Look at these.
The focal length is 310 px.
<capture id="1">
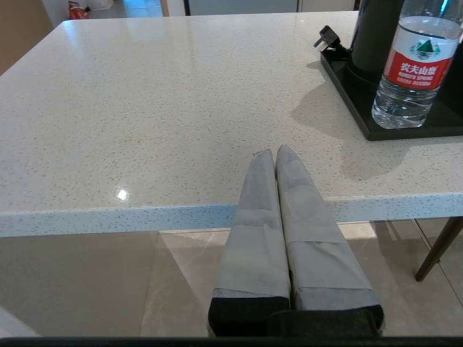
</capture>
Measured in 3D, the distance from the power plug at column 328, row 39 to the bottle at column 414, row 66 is 20 cm.
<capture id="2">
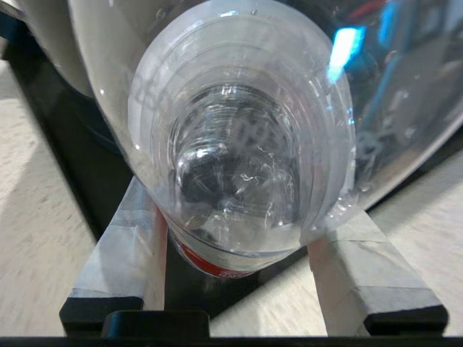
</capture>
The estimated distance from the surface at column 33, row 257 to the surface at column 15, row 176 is 6 cm.
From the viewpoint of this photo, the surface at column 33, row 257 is 19 cm away.
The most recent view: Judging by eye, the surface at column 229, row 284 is 20 cm from the camera.
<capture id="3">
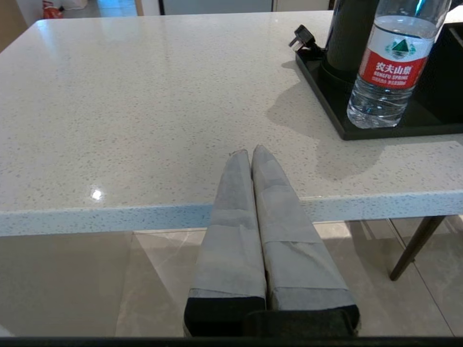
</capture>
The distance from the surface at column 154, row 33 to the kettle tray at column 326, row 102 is 37 cm.
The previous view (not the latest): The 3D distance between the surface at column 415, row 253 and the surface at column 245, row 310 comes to 14 cm.
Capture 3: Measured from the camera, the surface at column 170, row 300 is 115 cm away.
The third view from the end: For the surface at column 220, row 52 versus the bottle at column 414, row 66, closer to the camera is the bottle at column 414, row 66.
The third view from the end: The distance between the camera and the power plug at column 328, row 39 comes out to 47 cm.
